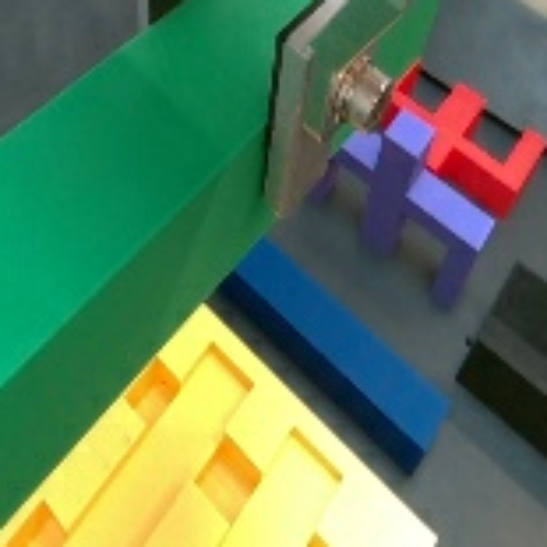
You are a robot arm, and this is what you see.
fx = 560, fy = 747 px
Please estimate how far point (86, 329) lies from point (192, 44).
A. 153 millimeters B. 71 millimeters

B

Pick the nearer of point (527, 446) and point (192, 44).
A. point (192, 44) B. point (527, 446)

A

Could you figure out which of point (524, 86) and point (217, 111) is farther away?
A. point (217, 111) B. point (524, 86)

B

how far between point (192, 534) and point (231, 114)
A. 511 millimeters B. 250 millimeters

B

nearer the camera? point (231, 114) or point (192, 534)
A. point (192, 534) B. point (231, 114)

B

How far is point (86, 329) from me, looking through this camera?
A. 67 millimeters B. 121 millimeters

B

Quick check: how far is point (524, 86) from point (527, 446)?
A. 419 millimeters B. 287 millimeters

B

